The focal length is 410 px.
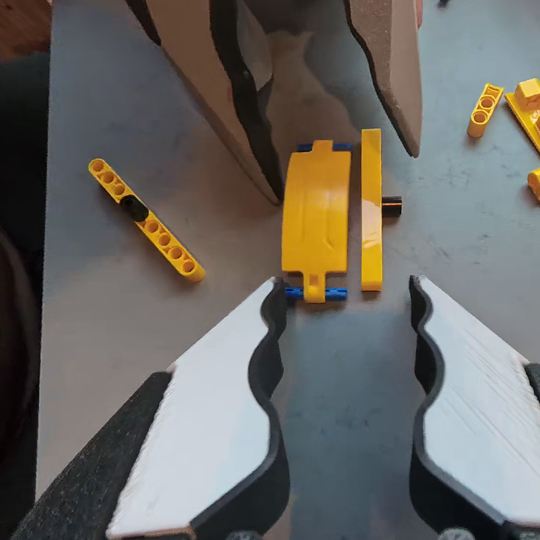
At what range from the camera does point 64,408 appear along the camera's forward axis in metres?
0.167

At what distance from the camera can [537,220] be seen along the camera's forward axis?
148 millimetres

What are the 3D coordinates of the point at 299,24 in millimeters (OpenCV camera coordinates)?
(18, -116, 215)

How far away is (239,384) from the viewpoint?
89mm

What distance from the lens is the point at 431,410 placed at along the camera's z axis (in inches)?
2.93

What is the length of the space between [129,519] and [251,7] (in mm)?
232

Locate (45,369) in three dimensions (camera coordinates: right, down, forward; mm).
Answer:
(-84, 41, 175)

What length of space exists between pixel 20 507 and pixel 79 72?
0.782 ft

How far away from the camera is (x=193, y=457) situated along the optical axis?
2.85 inches

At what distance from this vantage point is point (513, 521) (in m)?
0.051

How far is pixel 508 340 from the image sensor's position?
13.3cm

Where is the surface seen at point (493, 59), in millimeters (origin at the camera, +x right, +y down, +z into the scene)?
(103, -94, 181)

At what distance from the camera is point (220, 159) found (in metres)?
0.195

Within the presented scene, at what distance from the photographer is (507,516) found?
52 mm
